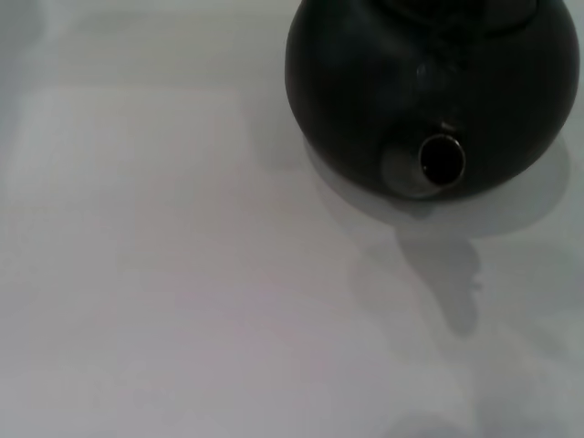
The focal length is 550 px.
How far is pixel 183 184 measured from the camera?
27.5 centimetres

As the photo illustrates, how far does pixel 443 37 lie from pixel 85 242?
0.17 meters

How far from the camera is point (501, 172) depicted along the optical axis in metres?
0.23

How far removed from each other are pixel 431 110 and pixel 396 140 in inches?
0.77

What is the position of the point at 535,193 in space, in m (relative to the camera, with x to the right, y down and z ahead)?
(0.120, -0.013, 0.282)

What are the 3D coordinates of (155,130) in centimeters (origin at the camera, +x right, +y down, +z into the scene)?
(-7.6, -4.8, 29.6)

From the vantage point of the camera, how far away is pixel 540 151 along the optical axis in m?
0.24

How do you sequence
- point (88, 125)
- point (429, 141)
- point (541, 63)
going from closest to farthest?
point (429, 141) < point (541, 63) < point (88, 125)

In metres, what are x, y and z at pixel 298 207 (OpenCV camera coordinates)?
(0.000, -0.006, 0.270)

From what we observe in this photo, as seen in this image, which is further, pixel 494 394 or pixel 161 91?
pixel 161 91

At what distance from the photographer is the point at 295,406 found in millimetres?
213

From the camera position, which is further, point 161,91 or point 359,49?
point 161,91

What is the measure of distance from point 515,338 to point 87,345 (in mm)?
176

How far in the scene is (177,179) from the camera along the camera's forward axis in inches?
10.91

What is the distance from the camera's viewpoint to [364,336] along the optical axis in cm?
23.2

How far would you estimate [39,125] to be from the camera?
29.3 cm

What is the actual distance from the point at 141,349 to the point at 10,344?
5.2 cm

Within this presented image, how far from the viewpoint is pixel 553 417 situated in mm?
216

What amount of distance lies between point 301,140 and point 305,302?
9.8cm

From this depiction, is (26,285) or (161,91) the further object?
(161,91)

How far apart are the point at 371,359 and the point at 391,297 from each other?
31mm

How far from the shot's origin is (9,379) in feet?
0.70

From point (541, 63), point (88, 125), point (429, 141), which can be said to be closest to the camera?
point (429, 141)
